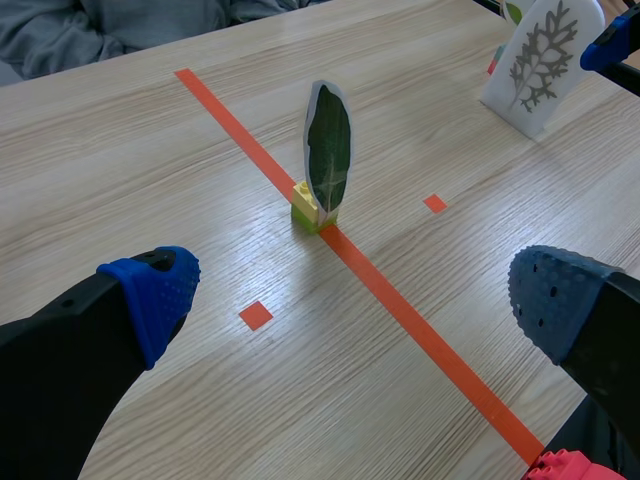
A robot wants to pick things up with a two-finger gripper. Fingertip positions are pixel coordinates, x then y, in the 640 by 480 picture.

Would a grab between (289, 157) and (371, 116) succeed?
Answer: No

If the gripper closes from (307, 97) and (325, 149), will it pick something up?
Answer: Yes

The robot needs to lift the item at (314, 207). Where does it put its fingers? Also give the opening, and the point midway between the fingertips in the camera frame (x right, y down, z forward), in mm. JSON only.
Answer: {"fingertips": [[285, 139], [365, 102]], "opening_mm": 76, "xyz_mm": [3, -92, 281]}

